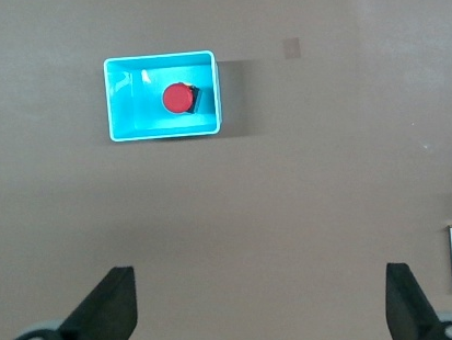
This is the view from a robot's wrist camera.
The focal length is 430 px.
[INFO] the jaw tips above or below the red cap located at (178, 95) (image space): below
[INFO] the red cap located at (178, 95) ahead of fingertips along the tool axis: 38.4 cm
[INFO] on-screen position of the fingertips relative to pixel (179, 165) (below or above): below
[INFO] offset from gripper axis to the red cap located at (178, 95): left by 13.3 cm, up by 5.2 cm
